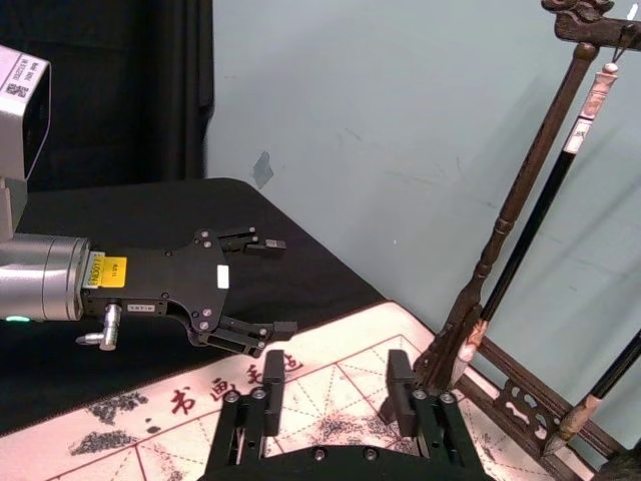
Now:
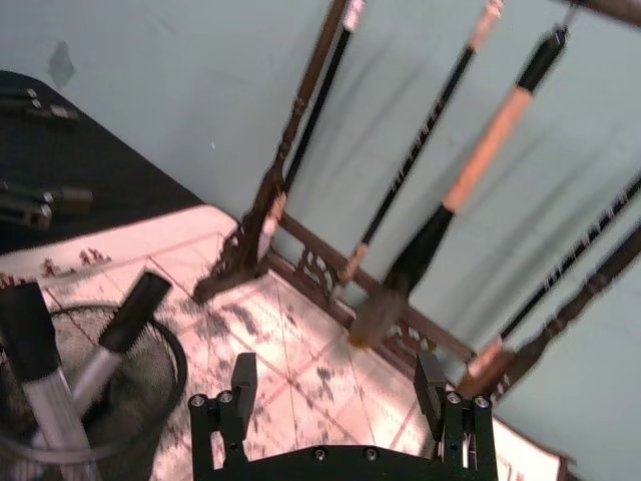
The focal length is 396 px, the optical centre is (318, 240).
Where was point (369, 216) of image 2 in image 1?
[585, 335]
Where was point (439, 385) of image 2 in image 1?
on the gripper
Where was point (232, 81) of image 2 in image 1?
[415, 182]
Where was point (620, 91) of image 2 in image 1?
out of view
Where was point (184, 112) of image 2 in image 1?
[366, 210]
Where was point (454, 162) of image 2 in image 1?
out of view
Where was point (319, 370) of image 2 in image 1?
out of view
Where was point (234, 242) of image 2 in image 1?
[425, 362]
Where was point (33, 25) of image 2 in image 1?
[245, 141]
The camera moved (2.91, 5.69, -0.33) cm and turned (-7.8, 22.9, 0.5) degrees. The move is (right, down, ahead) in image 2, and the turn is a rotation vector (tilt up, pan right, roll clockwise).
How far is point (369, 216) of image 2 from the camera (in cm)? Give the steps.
Same point in image 1: (585, 335)
Lens distortion: small
With the camera's turn undone = (585, 335) rotated by (7.8, -22.9, -0.5) degrees = (393, 267)
Disparity in y = 267 − 216 = 51 px
Pixels from centre = 267 − 240 = 27 px
Depth = (focal length × move down − pixels from centre × move ahead) ÷ disparity = (396 × 5.69 − 27 × (-0.33)) ÷ 51 = (2253.24 − (-8.91)) ÷ 51 = 2262.15 ÷ 51 = 44.4 cm
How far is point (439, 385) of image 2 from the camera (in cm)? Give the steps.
Same point in image 1: it moves with the camera, so can't triangulate
Depth by eye ≈ 15.0 cm
